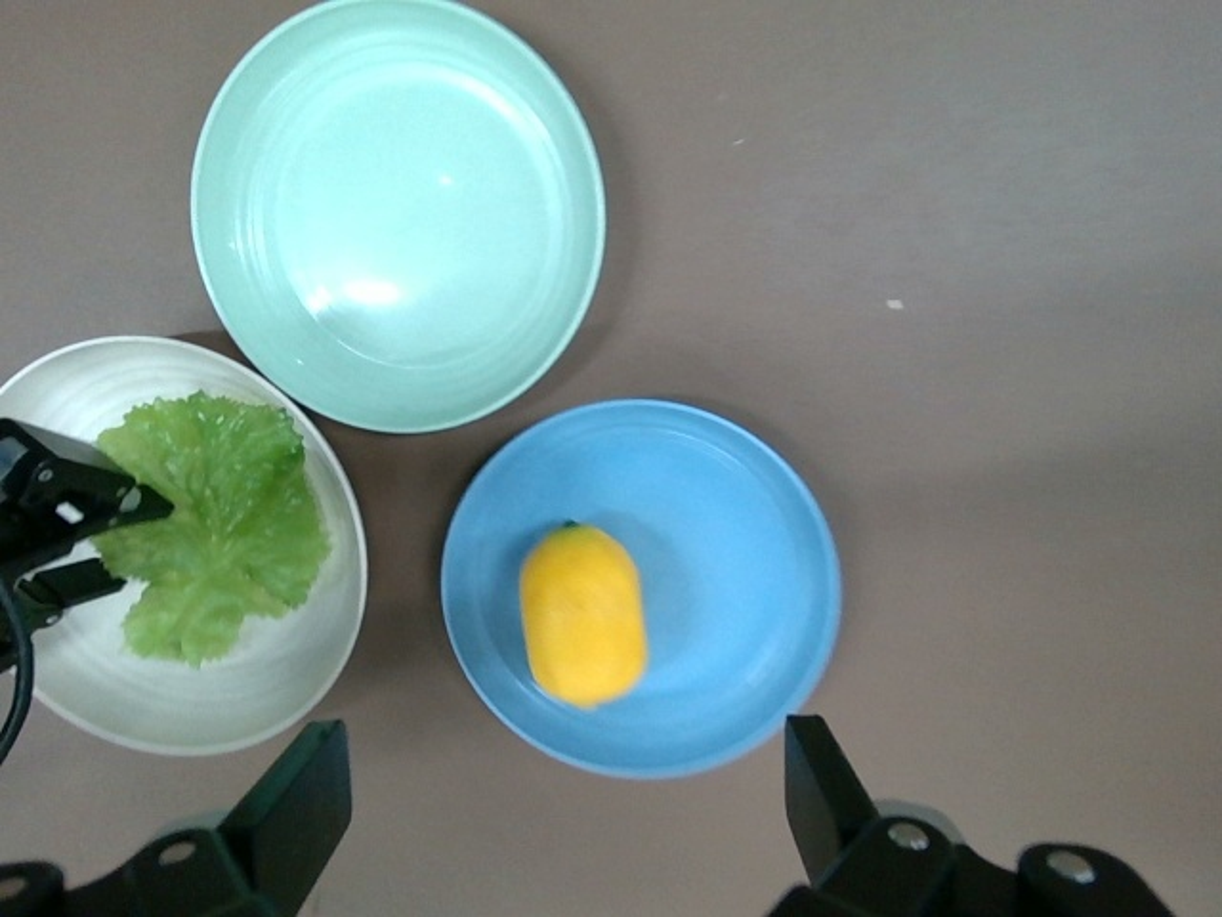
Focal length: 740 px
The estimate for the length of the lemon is 8.5 centimeters.
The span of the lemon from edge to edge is 5.5 centimeters.
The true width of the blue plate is 19.8 centimeters.
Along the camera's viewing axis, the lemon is 32.8 centimeters out.
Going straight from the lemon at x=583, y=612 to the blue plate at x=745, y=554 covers 9.2 centimeters.
